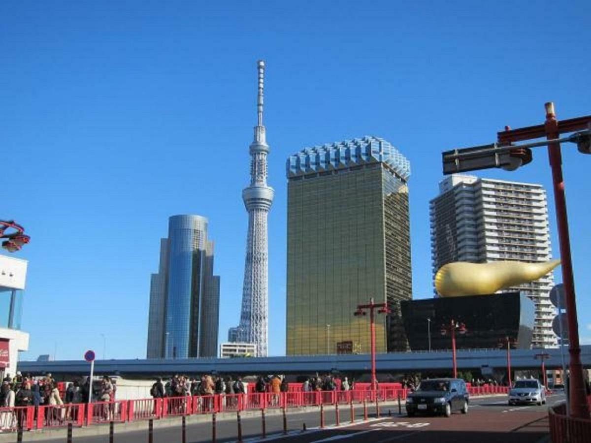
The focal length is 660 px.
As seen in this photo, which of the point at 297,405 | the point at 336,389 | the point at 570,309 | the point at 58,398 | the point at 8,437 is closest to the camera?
the point at 570,309

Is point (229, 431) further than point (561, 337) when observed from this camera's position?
Yes

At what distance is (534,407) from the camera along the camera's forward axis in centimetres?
3788

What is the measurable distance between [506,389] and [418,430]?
197ft

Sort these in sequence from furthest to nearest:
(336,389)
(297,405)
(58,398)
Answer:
(336,389) → (297,405) → (58,398)

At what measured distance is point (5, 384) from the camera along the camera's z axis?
23.2 meters

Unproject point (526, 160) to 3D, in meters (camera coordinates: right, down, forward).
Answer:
(5.36, -1.42, 15.34)

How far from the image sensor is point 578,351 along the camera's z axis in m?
15.1

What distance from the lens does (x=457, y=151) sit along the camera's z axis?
14094 mm

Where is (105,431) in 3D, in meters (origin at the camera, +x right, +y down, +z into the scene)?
(-6.62, 7.33, 23.03)

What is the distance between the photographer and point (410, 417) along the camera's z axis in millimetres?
28594

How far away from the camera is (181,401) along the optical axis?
2780 cm

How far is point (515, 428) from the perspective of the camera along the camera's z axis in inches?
885

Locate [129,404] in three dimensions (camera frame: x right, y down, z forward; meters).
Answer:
(-6.29, 6.94, 24.97)

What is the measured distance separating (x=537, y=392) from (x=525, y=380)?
2.13 meters

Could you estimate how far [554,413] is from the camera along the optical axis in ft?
49.6

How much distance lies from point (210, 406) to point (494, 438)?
1461cm

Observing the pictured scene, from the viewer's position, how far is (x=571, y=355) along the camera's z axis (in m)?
15.2

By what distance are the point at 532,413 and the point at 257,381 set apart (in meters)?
14.5

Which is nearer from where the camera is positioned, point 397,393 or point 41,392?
point 41,392

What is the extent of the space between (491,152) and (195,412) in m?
19.5

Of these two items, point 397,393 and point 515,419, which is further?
point 397,393

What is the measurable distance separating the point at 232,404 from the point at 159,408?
5664 millimetres
